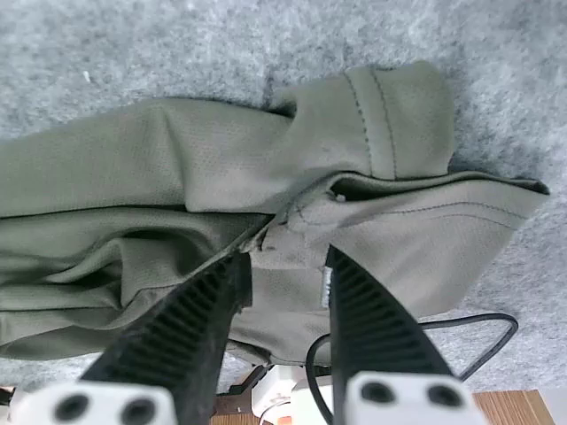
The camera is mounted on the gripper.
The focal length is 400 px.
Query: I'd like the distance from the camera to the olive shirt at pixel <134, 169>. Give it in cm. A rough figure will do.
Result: roughly 14 cm
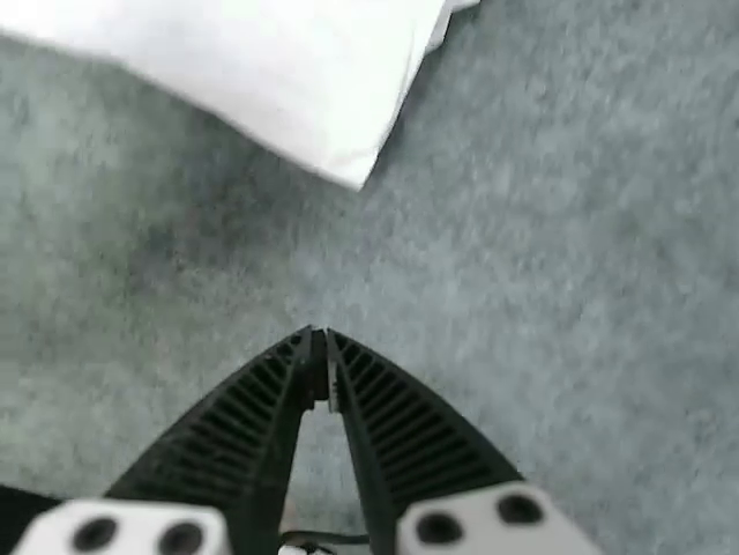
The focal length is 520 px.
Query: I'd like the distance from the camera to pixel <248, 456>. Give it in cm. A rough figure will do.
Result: roughly 9 cm
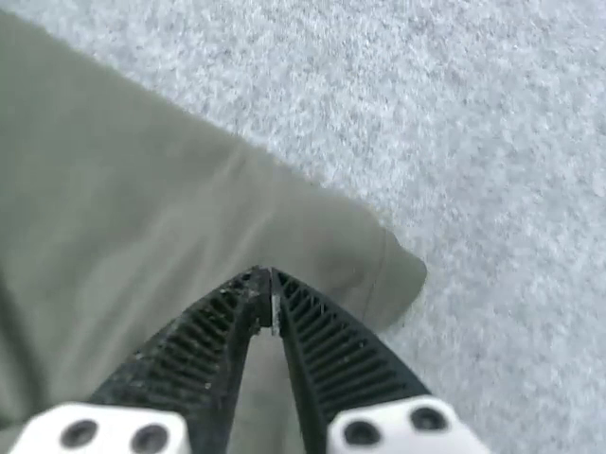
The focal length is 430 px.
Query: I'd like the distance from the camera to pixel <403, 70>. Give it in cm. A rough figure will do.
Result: roughly 21 cm
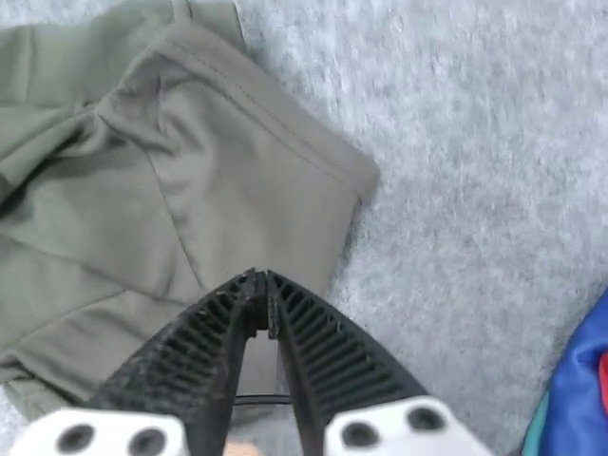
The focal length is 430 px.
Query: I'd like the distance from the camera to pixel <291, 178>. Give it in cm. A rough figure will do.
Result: roughly 20 cm
